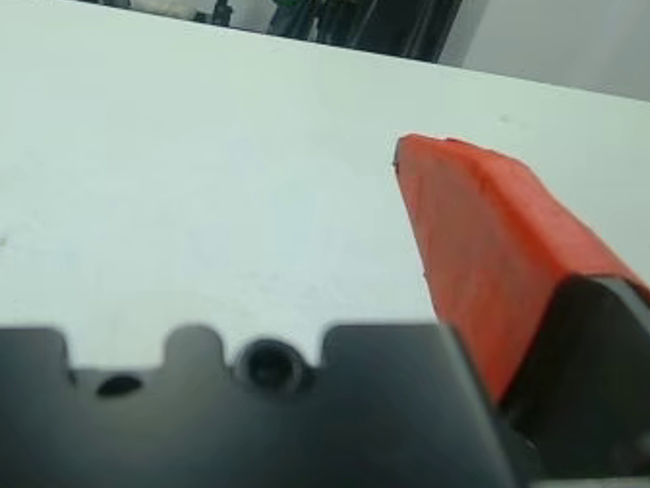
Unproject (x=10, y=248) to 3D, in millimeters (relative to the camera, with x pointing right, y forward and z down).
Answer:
(-155, 267, 4)

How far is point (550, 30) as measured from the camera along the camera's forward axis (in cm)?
252.7

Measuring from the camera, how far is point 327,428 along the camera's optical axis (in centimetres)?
5.5

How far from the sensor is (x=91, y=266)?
0.915 feet

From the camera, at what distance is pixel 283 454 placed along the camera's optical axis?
0.053 metres

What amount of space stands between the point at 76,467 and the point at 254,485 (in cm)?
1.5

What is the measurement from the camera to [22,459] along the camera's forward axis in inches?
1.85

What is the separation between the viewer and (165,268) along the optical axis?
298mm

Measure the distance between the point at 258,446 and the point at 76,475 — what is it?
16mm

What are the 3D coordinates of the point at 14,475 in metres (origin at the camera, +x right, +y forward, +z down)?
(-0.026, 0.046, 0.020)

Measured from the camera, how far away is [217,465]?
51 millimetres

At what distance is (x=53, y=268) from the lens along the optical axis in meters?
0.267

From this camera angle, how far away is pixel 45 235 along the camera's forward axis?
28.4 cm

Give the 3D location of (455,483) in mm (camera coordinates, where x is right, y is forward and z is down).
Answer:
(10, 54, 20)
